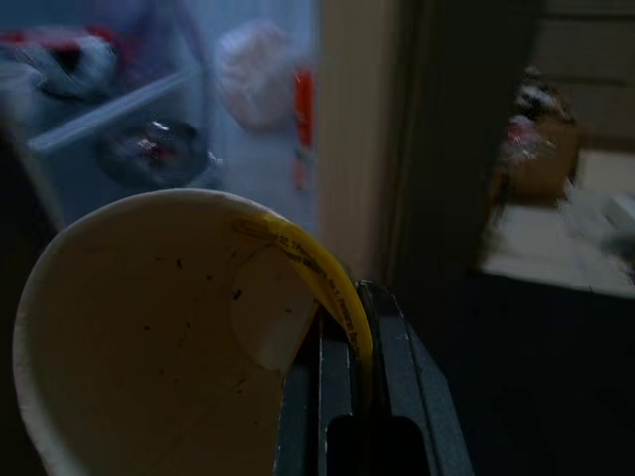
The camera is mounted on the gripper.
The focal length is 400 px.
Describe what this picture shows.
A pale cup with dark specks inside and a printed yellow strip along its rim is close to the camera by a dark gripper, with a dim, blurry background of cluttered items and a brown box.
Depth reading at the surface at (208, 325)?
13.6 centimeters.
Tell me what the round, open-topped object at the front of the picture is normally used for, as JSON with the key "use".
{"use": "holding drinks or other contents"}
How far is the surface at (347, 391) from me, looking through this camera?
7.0 centimeters.
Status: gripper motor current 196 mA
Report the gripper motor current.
The gripper motor current is 196 mA.
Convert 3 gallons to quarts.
12 quarts
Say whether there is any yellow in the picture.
Yes, there is a yellow strip with dark print on it.
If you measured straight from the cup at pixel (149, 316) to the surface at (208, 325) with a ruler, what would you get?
2.3 centimeters.
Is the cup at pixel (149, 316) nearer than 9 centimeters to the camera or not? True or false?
False.
